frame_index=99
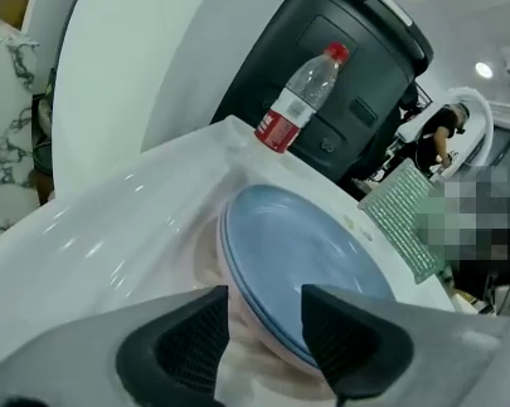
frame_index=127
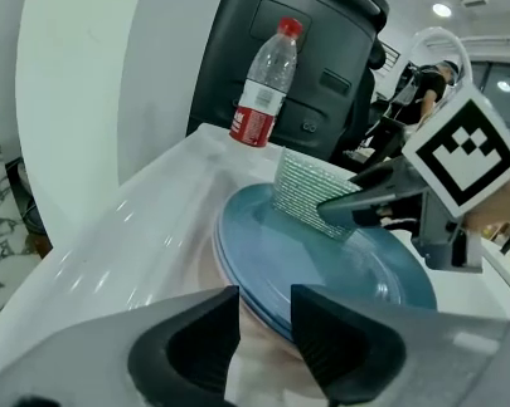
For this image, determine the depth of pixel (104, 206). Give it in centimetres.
Depth: 12.5 centimeters.
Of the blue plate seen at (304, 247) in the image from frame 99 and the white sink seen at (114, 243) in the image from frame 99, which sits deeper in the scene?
The blue plate is farther.
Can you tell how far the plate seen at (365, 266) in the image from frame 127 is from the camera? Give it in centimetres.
Approximately 17.6 centimeters.
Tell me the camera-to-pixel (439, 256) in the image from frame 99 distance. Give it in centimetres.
Roughly 15.4 centimeters.
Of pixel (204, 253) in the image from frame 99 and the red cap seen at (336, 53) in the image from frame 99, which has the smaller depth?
Pixel (204, 253) in the image from frame 99, it seems.
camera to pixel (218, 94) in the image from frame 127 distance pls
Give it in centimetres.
It's roughly 51.0 centimeters from the lens.
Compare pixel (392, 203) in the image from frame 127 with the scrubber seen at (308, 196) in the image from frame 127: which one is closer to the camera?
Pixel (392, 203) in the image from frame 127 sits closer.
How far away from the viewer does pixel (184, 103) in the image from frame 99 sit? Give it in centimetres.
Close to 25.6 centimeters.
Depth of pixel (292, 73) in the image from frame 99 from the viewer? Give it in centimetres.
Around 48.2 centimeters.
